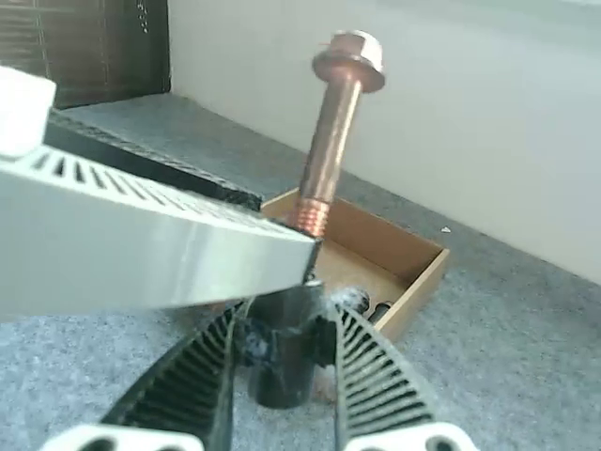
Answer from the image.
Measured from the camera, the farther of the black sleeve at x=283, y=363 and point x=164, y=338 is point x=164, y=338.
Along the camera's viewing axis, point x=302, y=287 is 4.3 in out.
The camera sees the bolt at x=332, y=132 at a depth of 4.5 in.
